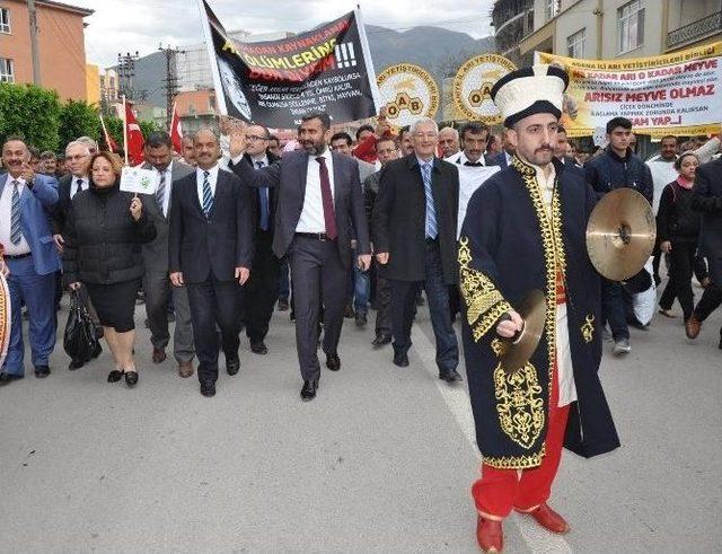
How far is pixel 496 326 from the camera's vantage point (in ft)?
8.21

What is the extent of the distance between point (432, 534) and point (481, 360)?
0.85 metres

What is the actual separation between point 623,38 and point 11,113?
78.3 ft

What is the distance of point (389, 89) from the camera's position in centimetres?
1013

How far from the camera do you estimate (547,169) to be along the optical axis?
2854 millimetres

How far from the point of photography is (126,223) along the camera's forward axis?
17.0 ft

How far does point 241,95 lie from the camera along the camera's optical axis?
6242 millimetres

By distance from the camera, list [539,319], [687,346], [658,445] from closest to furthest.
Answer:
[539,319], [658,445], [687,346]

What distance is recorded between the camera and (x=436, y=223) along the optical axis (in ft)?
17.4

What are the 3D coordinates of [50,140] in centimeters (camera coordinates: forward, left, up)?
(2764, 1260, 553)

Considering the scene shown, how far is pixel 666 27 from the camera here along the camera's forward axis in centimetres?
2362

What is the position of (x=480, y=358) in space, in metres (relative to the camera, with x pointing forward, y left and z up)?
(2.78, -0.49, -0.33)

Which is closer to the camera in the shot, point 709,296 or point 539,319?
point 539,319

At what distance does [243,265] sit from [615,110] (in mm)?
7521

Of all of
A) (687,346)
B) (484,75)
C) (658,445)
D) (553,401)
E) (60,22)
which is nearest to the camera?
(553,401)

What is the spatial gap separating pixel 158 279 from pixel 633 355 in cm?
406

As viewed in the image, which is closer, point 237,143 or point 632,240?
point 632,240

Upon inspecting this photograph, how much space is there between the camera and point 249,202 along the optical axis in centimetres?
524

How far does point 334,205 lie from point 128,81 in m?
63.2

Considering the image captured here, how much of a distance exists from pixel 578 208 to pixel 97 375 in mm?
4312

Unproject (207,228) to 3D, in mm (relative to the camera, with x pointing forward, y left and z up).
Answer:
(5078, 1147, 361)

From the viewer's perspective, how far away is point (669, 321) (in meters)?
6.97
